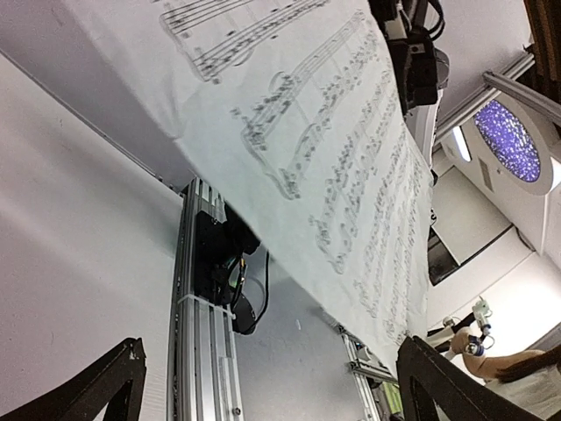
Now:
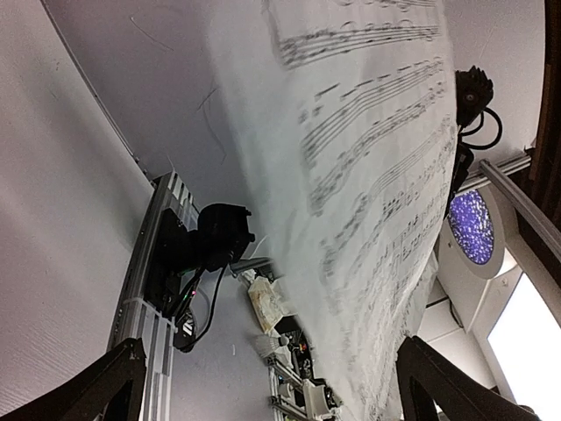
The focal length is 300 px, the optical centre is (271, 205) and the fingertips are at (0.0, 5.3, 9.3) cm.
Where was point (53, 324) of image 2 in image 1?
[115, 334]
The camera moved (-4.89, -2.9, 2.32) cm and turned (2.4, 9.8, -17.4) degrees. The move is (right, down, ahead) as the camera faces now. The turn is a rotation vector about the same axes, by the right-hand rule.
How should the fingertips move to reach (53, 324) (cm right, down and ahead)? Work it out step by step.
Match in image 1: (115, 334)
Lens distortion: too large to triangulate
Depth by eye ≈ 23.0 cm
Right of the camera ≈ -22.1 cm
Down from the camera ≈ 12.1 cm
From the fingertips = (right, down, depth) - fingertips = (-22.1, 12.1, 23.0) - (0.0, 5.3, 9.3) = (-22.1, 6.8, 13.7) cm
Between the fingers? no
